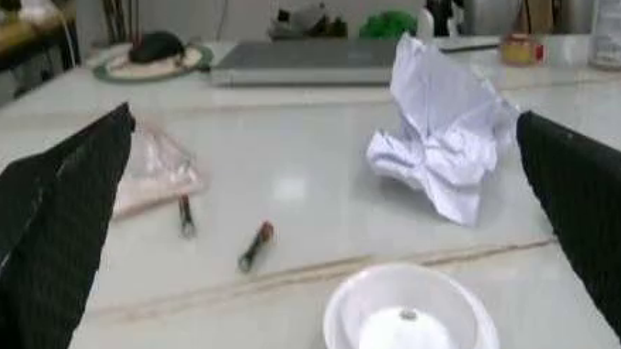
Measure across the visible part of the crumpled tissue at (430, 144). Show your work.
Actual span ≈ 11.9 cm
Edge pixels: (411, 187), (466, 68)
Apparent span = √((466 - 411)² + (187 - 68)²) = 131 px
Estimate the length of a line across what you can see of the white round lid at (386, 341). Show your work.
Actual span ≈ 9.5 cm
Edge pixels: (326, 341), (498, 341)
Apparent span = 498 - 326 = 172 px
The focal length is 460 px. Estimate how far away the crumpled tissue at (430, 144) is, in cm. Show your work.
Distance = focal length · actual span / apparent span = 460 · 11.9 / 131 = 41.8 cm
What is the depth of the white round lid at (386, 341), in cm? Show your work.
Distance = focal length · actual span / apparent span = 460 · 9.5 / 172 = 25.4 cm
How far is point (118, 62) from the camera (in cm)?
82.3
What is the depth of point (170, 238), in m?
0.372
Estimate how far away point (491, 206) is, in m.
0.377
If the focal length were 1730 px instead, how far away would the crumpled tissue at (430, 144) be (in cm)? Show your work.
Distance = focal length · actual span / apparent span = 1730 · 11.9 / 131 = 157.2 cm
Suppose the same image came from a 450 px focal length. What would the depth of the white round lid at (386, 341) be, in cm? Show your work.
Distance = focal length · actual span / apparent span = 450 · 9.5 / 172 = 24.9 cm
